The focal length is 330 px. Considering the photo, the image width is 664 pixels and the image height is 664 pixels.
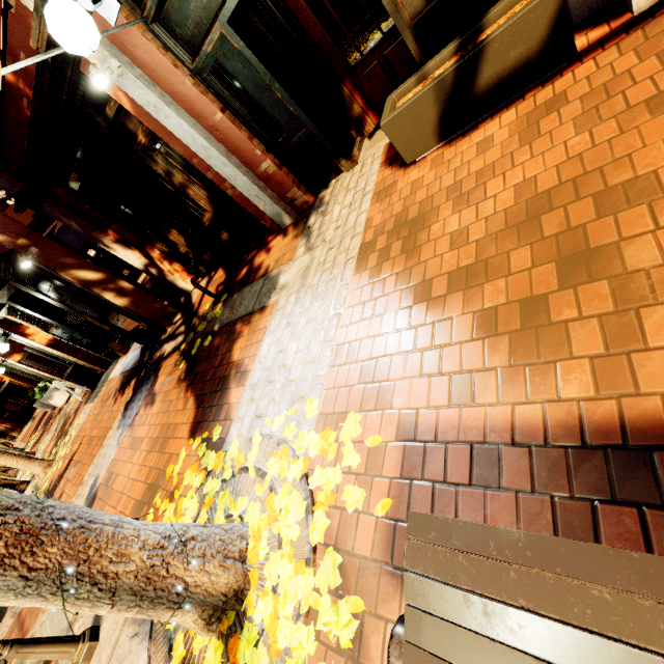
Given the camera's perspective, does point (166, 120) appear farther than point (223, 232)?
No

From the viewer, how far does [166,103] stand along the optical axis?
4.12 metres

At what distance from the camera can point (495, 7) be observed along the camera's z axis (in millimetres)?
2635

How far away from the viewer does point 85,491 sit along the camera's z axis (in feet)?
19.0

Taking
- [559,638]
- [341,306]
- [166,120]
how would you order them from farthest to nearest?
[166,120], [341,306], [559,638]

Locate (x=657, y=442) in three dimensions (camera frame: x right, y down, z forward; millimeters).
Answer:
(1159, 394, 1183)

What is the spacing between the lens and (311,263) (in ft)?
13.0

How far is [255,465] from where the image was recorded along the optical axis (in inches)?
106

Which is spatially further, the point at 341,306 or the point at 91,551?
the point at 341,306

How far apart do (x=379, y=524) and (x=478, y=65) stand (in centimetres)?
333

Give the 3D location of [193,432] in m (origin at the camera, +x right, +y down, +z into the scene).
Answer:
(-1.65, 1.19, 3.96)

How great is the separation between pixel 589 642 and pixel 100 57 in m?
5.84

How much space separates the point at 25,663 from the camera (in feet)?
12.8

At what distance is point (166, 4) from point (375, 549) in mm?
5337

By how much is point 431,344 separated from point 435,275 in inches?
22.8

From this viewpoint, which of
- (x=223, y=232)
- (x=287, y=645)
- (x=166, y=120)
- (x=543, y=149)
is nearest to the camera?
(x=287, y=645)

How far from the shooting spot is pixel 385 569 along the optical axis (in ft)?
5.32

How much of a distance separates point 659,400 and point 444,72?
2802 mm

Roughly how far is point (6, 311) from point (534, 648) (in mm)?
12883

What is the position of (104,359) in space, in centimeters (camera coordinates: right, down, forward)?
(-763, 92, 1112)

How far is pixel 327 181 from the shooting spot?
16.1 feet

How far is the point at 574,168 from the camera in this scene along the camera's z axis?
2021 mm

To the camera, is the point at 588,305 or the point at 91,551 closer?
the point at 588,305
